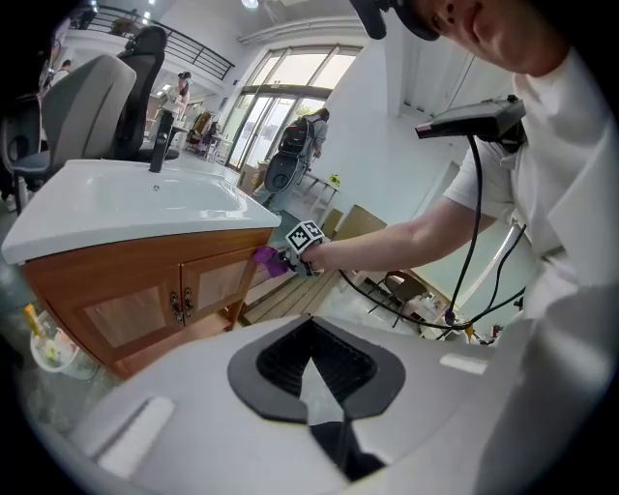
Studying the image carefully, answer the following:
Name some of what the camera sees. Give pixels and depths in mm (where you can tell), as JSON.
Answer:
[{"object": "cup", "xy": [54, 349]}, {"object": "cabinet doors", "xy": [145, 296]}, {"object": "cloth", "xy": [267, 260], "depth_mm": 488}]

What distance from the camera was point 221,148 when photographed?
3787 mm

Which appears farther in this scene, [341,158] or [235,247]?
[341,158]

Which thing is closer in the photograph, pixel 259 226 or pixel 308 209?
pixel 259 226

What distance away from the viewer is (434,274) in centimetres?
195.2

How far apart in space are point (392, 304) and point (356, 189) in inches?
79.87

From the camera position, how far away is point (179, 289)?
0.284 meters

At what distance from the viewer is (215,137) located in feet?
11.471

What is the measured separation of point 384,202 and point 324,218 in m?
1.063

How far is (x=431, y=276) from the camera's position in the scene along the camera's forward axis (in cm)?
197.7

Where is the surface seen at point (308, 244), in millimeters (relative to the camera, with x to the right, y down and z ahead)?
(-1, -1, 399)

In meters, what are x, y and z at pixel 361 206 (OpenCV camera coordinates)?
(0.898, -0.649, 2.354)

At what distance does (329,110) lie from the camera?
2217mm

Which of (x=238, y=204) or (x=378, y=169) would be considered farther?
(x=378, y=169)

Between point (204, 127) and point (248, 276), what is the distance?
561.5cm

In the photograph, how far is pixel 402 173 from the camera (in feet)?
6.518

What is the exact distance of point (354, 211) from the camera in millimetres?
2399

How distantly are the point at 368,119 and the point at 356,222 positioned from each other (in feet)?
6.251
